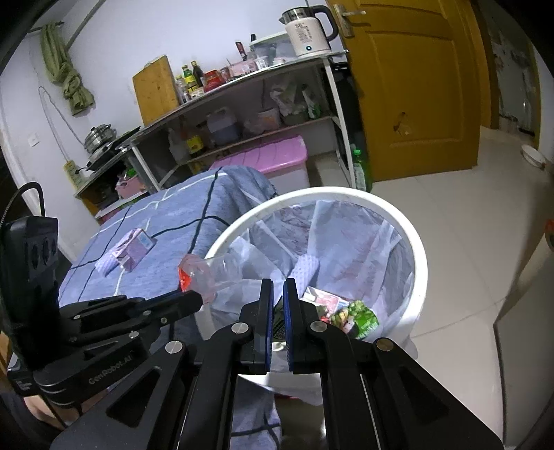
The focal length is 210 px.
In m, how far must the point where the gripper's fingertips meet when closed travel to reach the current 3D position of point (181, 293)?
0.082

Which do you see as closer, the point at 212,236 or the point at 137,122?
the point at 212,236

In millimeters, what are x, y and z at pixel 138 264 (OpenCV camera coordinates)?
(-229, 53, 300)

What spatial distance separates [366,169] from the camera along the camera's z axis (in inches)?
38.66

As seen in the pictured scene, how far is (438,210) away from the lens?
80.1 cm

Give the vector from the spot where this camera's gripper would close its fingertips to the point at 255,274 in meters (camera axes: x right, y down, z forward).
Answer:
(-0.030, 0.023, 0.172)

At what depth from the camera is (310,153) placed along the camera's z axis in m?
1.332

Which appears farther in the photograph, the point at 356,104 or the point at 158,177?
the point at 158,177

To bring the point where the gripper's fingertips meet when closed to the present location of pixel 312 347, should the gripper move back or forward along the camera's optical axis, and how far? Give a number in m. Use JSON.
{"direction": "back", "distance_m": 0.059}

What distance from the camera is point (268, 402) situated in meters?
0.228

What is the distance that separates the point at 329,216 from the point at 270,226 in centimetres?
8.5

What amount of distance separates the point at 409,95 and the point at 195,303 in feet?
3.839

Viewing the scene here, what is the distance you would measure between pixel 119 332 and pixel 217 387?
97mm

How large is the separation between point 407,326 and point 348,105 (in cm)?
112.5

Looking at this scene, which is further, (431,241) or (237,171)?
(431,241)

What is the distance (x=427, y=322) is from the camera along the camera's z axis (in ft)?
1.671

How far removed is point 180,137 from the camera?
1118mm

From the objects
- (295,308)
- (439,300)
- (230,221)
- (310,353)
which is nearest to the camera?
(310,353)

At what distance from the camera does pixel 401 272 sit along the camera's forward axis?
0.664ft

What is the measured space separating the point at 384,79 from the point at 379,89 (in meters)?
0.063

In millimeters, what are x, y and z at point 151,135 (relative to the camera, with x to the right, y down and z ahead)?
(-746, -586, 1019)

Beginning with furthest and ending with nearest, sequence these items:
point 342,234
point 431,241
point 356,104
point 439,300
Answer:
point 356,104
point 431,241
point 439,300
point 342,234

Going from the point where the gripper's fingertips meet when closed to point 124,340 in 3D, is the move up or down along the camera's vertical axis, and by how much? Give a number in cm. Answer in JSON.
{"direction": "down", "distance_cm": 2.4}

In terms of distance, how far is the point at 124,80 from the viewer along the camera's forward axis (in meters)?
0.933

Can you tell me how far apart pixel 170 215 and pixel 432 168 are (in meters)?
1.296

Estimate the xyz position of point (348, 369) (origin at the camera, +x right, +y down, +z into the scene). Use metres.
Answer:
(0.022, 0.042, 0.053)

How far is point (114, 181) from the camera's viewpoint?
1.133 metres
